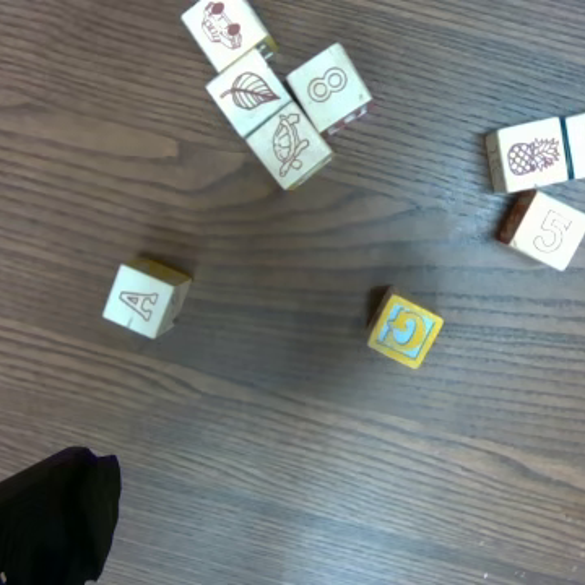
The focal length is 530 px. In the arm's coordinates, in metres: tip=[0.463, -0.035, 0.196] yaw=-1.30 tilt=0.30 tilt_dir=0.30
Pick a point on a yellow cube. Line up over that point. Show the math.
Yellow cube: at (407, 325)
Going straight down, the gripper lands at: (361, 299)
Error right in the picture ≈ 0.023 m
Error up in the picture ≈ -0.007 m
Picture right, in the arm's axes = (cos(yaw), sin(yaw)) = (cos(-1.30), sin(-1.30)) = (0.267, -0.964)
Picture up, in the arm's axes = (-sin(yaw), cos(yaw)) = (0.964, 0.267)
Move = error right × picture right + error up × picture up = 0.023 × (0.267, -0.964) + (-0.007) × (0.964, 0.267) = (-0.001, -0.024) m
Goal = tip + move = (0.463, -0.035) + (-0.001, -0.024) = (0.462, -0.059) m
Distance to move = √((-0.001)² + (-0.024)²) = 0.024 m
Lined up before the move (within 0.02 m)? 0.024 ≥ 0.02, so no
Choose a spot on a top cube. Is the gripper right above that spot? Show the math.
Top cube: at (229, 46)
Going straight down, the gripper lands at: (361, 299)
Error right in the picture ≈ -0.063 m
Error up in the picture ≈ 0.124 m
Picture right, in the arm's axes = (cos(yaw), sin(yaw)) = (cos(-1.30), sin(-1.30)) = (0.267, -0.964)
Picture up, in the arm's axes = (-sin(yaw), cos(yaw)) = (0.964, 0.267)
Move = error right × picture right + error up × picture up = -0.063 × (0.267, -0.964) + 0.124 × (0.964, 0.267) = (0.103, 0.094) m
Goal = tip + move = (0.463, -0.035) + (0.103, 0.094) = (0.566, 0.059) m
Distance to move = √(0.103² + 0.094²) = 0.139 m
Lined up (within 0.02 m)? 0.139 ≥ 0.02, so no
